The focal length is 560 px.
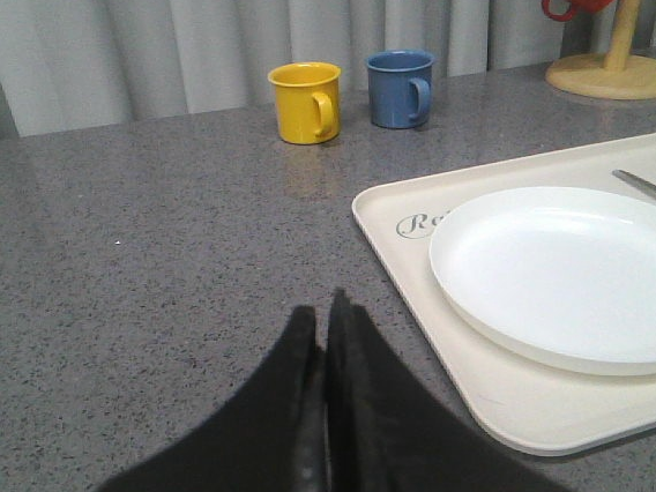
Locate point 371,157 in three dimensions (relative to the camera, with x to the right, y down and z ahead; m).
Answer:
(0.043, -0.089, 0.564)

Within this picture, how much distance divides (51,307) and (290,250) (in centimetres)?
16.9

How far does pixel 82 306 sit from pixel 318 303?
0.527ft

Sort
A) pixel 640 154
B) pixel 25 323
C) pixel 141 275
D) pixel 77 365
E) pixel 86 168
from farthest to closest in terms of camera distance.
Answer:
pixel 86 168 > pixel 640 154 > pixel 141 275 > pixel 25 323 > pixel 77 365

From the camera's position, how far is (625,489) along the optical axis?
25.4 cm

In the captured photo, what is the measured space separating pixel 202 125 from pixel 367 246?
0.33m

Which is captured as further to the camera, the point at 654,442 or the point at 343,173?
the point at 343,173

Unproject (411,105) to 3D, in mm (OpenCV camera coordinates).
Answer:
(90, -151, 600)

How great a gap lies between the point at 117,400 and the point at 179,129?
41.3cm

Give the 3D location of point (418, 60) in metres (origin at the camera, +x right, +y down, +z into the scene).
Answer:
(0.101, -0.207, 0.622)

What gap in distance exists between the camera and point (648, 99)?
63.6cm

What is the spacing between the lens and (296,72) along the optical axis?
62.0 cm

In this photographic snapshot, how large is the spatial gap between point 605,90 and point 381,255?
42.0cm

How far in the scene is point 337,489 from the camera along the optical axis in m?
0.09

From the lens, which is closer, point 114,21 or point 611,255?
point 611,255

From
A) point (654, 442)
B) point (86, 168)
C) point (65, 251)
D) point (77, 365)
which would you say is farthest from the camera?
point (86, 168)

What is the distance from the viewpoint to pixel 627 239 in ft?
1.32

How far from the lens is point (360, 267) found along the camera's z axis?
1.335ft

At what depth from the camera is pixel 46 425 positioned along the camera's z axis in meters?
0.31

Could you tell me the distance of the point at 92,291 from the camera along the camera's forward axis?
40.5cm

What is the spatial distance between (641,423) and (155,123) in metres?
0.59

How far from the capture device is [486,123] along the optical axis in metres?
0.62

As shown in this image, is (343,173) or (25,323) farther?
(343,173)
